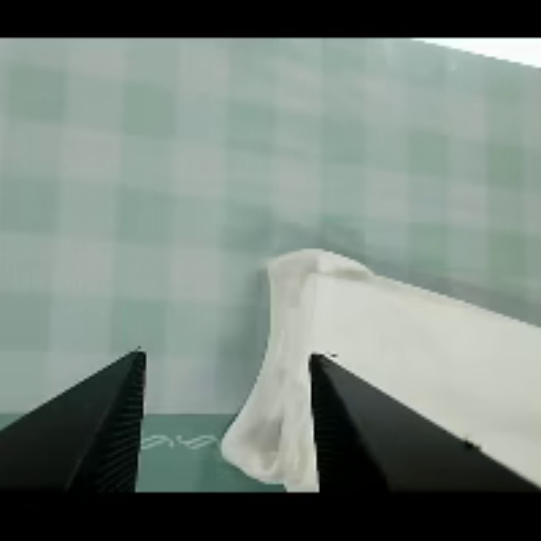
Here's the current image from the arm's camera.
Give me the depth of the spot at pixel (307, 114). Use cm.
Estimated at 50cm.
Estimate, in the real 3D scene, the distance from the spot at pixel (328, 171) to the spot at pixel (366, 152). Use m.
I get 0.04m.
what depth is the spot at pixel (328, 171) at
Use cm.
Roughly 50cm.
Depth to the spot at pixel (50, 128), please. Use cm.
43cm from the camera.
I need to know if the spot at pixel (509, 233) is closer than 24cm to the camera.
no
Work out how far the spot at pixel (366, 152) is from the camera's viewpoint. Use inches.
Maybe 20in.
